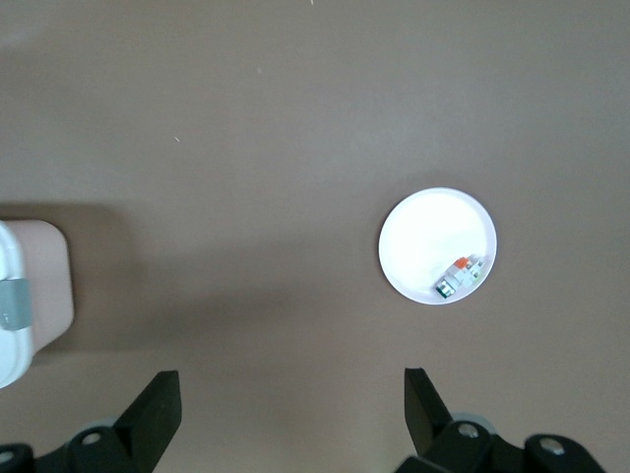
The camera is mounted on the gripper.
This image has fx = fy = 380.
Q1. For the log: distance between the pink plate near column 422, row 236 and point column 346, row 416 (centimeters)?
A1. roughly 33.6 centimeters

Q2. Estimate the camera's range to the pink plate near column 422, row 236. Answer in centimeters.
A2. roughly 60.8 centimeters

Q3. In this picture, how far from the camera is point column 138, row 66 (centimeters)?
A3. roughly 58.9 centimeters

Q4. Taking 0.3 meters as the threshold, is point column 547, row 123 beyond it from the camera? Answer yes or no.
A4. yes

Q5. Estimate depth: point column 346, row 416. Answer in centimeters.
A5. roughly 65.8 centimeters

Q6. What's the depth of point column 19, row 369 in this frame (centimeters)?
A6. roughly 49.9 centimeters

